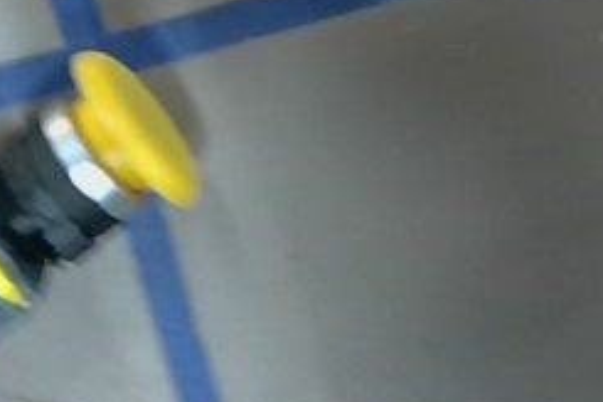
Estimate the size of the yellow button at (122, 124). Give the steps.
Real size ≈ 3.8 cm
Endpoints: (71, 61), (186, 205)
Size in the image = √((186 - 71)² + (205 - 61)²) = 184 px
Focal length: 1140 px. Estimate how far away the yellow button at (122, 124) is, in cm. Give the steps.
Depth = focal length × real size / size in the image = 1140 × 3.8 / 184 = 23.5 cm
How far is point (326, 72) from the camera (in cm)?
26.3
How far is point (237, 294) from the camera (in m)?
0.271
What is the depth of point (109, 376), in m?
0.273
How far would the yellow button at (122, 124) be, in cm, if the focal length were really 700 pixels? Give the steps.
Depth = focal length × real size / size in the image = 700 × 3.8 / 184 = 14.5 cm
